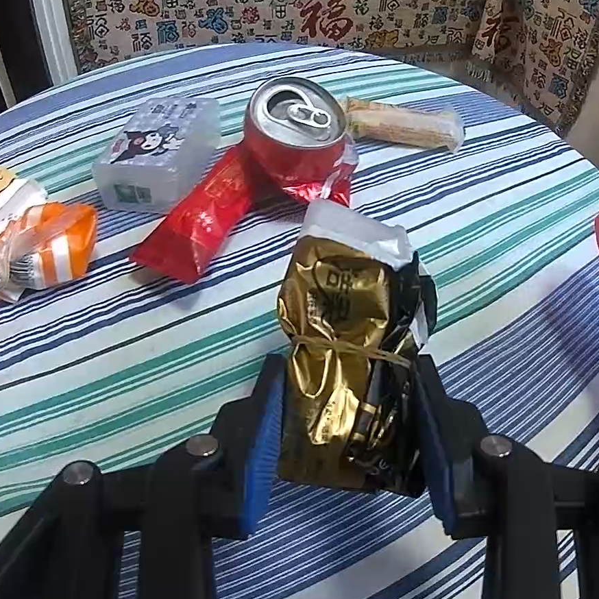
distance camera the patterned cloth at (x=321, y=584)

Roughly 11.3 cm from the viewpoint.

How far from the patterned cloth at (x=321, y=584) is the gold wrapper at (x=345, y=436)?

Close to 7.3 cm.

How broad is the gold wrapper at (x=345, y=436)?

The gold wrapper at (x=345, y=436): about 3.1 cm.

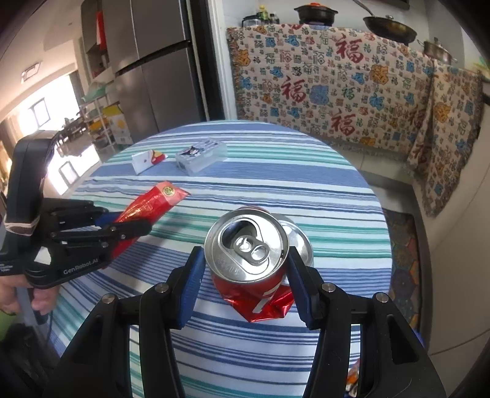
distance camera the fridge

Roughly 72.4 cm from the viewpoint.

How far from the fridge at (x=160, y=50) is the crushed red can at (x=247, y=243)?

Close to 117.1 cm.

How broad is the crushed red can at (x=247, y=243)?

The crushed red can at (x=247, y=243): about 4.4 cm.

